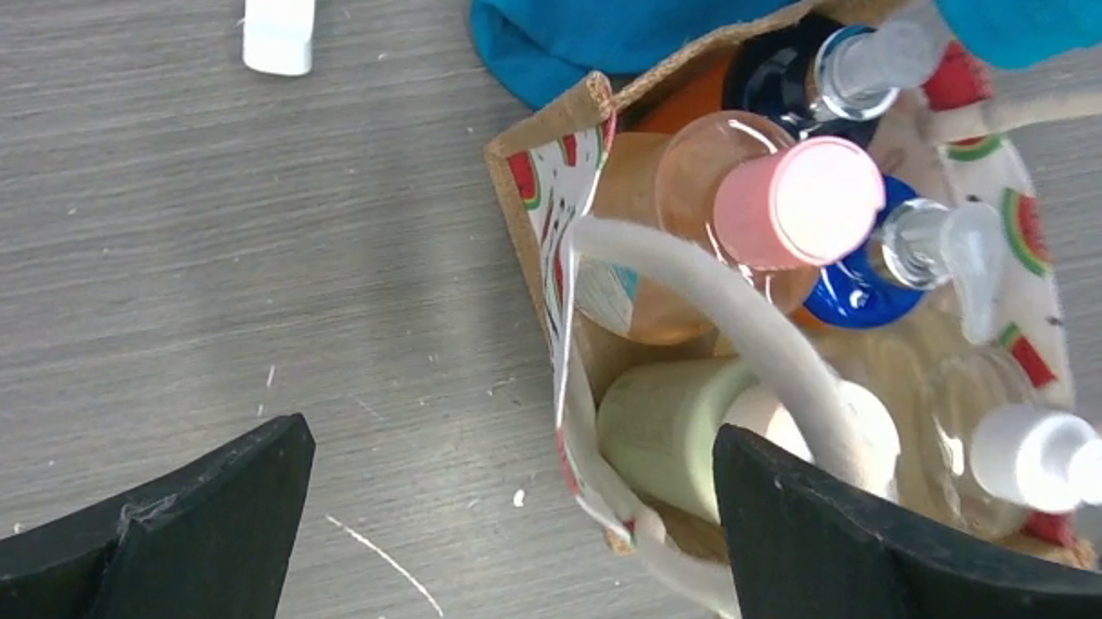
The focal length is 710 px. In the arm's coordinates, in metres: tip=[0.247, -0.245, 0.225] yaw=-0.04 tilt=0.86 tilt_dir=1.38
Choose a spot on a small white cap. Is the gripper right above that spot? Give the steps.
Small white cap: pixel (1035, 456)
Where the gripper would land: (440, 374)
Offset right in the picture ~ 0.163 m
Offset up in the picture ~ -0.014 m
Picture right, in the arm's axes = (cos(yaw), sin(yaw)) = (cos(-0.04), sin(-0.04)) = (0.999, -0.040)
Picture up, in the arm's axes = (-sin(yaw), cos(yaw)) = (0.040, 0.999)
Move = offset right * picture right + offset up * picture up = 0.163 * (0.999, -0.040) + (-0.014) * (0.040, 0.999) = (0.162, -0.021) m
New position = tip + move = (0.247, -0.245) + (0.162, -0.021) = (0.409, -0.266) m
Distance to move = sqrt(0.162**2 + (-0.021)**2) = 0.163 m
Lined up (within 0.02 m)? 0.163 >= 0.02, so no
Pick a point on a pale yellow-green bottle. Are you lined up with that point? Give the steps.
Pale yellow-green bottle: pixel (663, 411)
Where the gripper would land: (440, 374)
Offset right in the picture ~ 0.079 m
Offset up in the picture ~ -0.008 m
Picture right, in the arm's axes = (cos(yaw), sin(yaw)) = (cos(-0.04), sin(-0.04)) = (0.999, -0.040)
Picture up, in the arm's axes = (-sin(yaw), cos(yaw)) = (0.040, 0.999)
Move = offset right * picture right + offset up * picture up = 0.079 * (0.999, -0.040) + (-0.008) * (0.040, 0.999) = (0.079, -0.011) m
New position = tip + move = (0.247, -0.245) + (0.079, -0.011) = (0.326, -0.256) m
Distance to move = sqrt(0.079**2 + (-0.011)**2) = 0.080 m
Lined up (within 0.02 m)? 0.080 >= 0.02, so no
